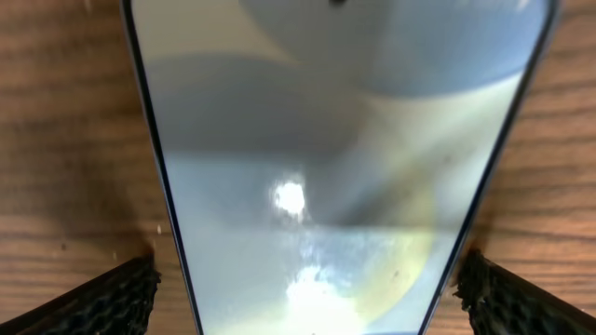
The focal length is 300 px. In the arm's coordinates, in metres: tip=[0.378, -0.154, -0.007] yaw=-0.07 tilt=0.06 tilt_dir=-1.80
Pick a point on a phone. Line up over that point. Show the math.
Phone: at (331, 106)
Where the gripper would land: (295, 273)
Gap right in the picture ≈ 0.007 m
Gap up in the picture ≈ 0.055 m
Picture right, in the arm's axes = (cos(yaw), sin(yaw)) = (cos(-0.07), sin(-0.07)) = (0.998, -0.070)
Picture up, in the arm's axes = (-sin(yaw), cos(yaw)) = (0.070, 0.998)
Move = gap right × picture right + gap up × picture up = 0.007 × (0.998, -0.070) + 0.055 × (0.070, 0.998) = (0.011, 0.054) m
New position = tip + move = (0.378, -0.154) + (0.011, 0.054) = (0.389, -0.100) m
Distance to move = √(0.011² + 0.054²) = 0.055 m
Already lined up (within 0.02 m)? 0.055 ≥ 0.02, so no
